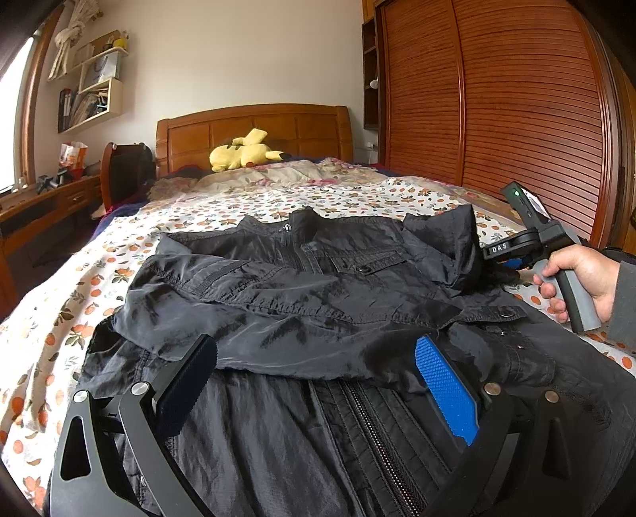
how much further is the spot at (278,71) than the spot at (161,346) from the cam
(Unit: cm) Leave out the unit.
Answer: 123.4
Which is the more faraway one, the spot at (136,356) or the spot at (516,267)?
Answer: spot at (516,267)
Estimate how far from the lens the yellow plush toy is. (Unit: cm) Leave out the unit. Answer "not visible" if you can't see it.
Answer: 138.3
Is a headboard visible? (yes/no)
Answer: yes
